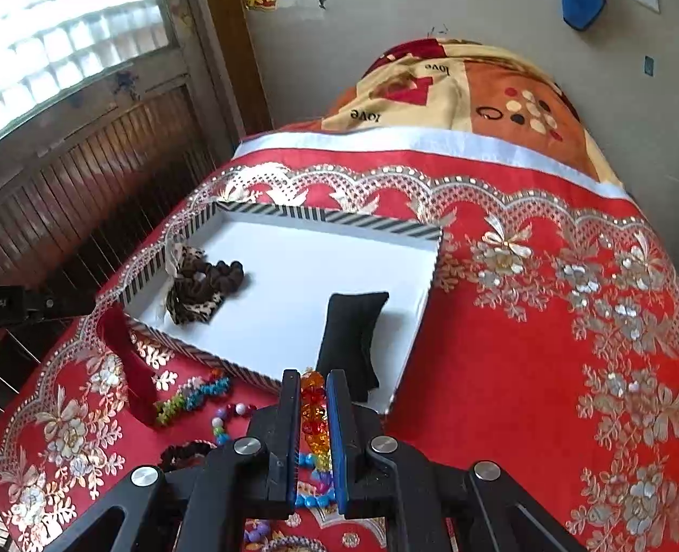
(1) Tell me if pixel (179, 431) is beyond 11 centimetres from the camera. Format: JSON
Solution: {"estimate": true}
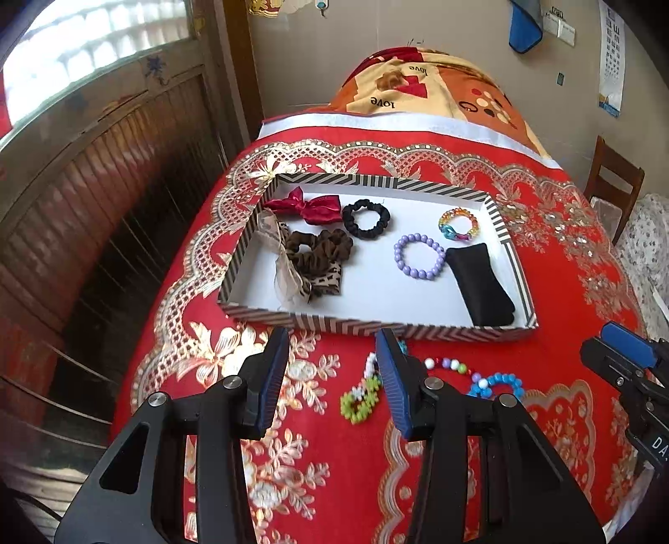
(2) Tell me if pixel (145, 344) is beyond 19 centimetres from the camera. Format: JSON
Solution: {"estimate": true}
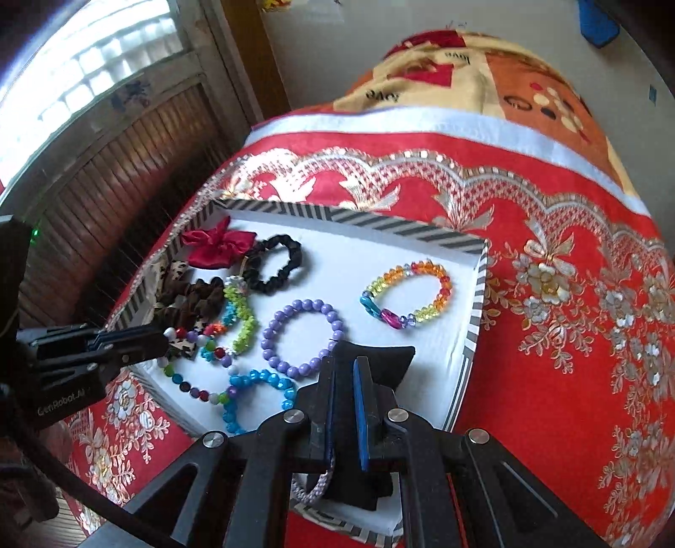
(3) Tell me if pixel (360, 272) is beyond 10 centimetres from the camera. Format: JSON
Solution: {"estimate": true}
